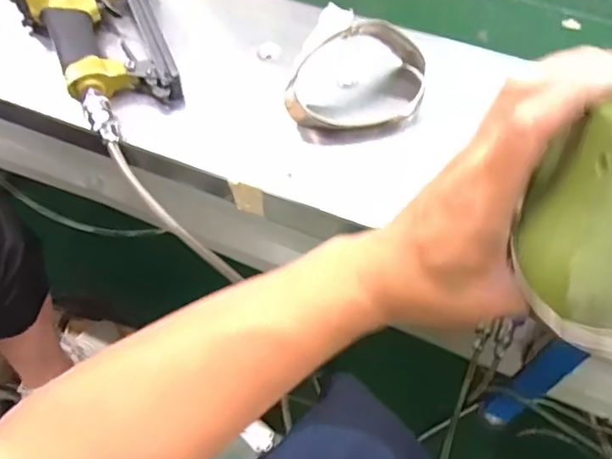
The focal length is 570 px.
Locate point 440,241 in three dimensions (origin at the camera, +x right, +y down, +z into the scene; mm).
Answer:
(64, 6, 269)

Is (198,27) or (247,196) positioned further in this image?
(198,27)

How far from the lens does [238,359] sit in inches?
11.43

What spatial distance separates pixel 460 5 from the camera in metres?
0.699

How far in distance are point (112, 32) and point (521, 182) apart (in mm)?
494

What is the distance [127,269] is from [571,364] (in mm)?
969

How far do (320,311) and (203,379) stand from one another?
0.069 meters

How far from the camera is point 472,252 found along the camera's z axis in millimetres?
264

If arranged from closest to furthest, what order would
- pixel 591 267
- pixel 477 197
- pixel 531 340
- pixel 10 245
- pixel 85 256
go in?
pixel 591 267, pixel 477 197, pixel 10 245, pixel 531 340, pixel 85 256

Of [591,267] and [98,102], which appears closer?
[591,267]

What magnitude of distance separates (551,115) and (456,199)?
0.185 ft

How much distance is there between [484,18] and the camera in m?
0.696

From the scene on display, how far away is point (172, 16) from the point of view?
616mm

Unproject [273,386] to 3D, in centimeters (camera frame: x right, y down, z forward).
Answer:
(-1.8, 8.7, 31.5)

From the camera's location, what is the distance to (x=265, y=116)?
0.567 metres

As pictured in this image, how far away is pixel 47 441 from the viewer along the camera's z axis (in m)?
0.277

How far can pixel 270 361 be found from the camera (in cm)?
30.0

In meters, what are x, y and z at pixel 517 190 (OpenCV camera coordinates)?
(0.094, -0.017, 0.250)

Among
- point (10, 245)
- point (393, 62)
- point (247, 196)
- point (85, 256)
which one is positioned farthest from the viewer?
point (85, 256)

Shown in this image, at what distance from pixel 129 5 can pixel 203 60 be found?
95mm

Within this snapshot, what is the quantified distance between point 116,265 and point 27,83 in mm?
527

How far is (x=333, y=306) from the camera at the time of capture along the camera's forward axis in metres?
0.295

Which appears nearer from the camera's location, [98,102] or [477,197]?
[477,197]
